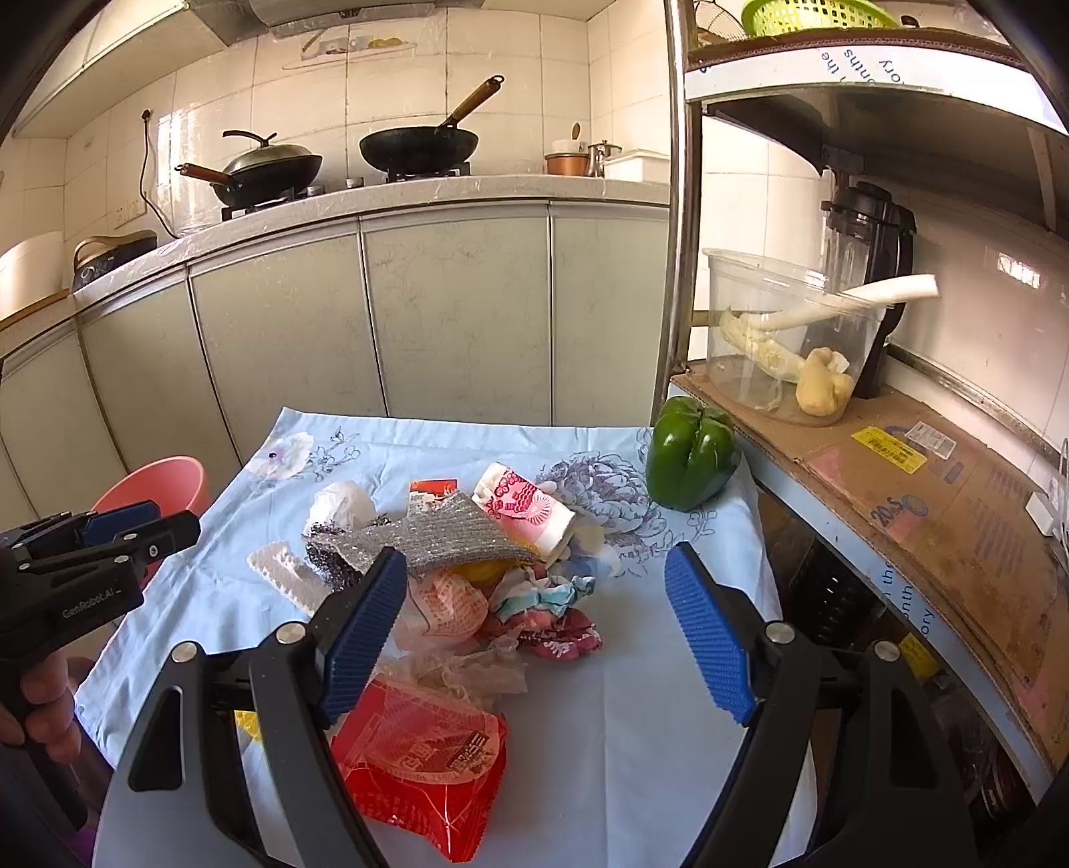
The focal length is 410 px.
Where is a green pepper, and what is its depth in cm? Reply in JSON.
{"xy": [692, 459], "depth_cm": 29.6}
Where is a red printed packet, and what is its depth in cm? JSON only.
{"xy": [421, 760], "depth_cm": 13.6}
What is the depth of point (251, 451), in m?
0.801
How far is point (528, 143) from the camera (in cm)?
114.2
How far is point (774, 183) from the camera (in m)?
0.607
